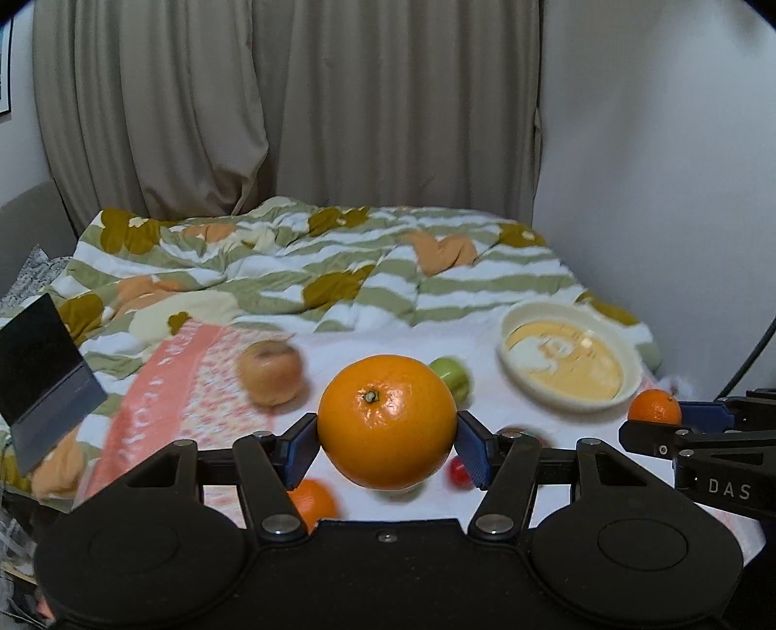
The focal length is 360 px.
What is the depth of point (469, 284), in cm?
94.3
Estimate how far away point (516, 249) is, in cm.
109.4
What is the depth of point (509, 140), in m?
1.321
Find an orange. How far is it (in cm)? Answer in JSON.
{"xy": [386, 414], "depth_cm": 12.6}
